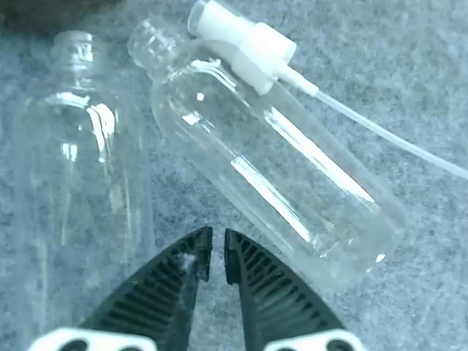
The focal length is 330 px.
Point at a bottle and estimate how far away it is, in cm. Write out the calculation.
Location: (85, 215)
Endpoints: (16, 190), (148, 189)
Span in the image = √((148 − 16)² + (190 − 189)²) = 132 px
Real span ≈ 4.9 cm
Depth = focal length × real span ÷ span in the image = 330 × 4.9 ÷ 132 = 12.3 cm
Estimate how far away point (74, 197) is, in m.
0.13
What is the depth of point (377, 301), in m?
0.14
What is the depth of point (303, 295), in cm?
9.2
